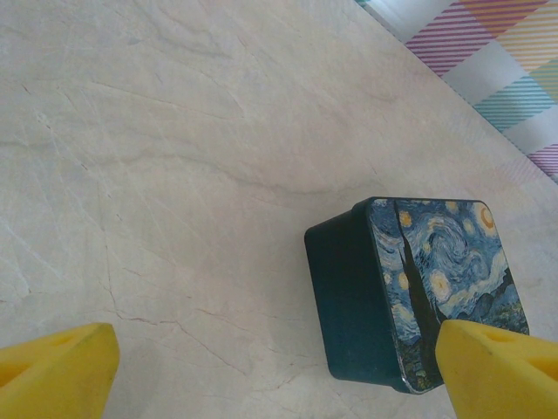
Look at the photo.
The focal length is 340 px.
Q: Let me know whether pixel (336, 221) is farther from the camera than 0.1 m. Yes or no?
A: yes
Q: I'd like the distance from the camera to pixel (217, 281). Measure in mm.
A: ~240 mm
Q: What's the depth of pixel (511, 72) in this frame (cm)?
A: ~52.7 cm
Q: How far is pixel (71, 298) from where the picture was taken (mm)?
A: ~192 mm
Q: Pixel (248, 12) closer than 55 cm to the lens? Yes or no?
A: yes
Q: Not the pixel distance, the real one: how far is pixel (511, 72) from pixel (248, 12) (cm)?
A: ~43.6 cm
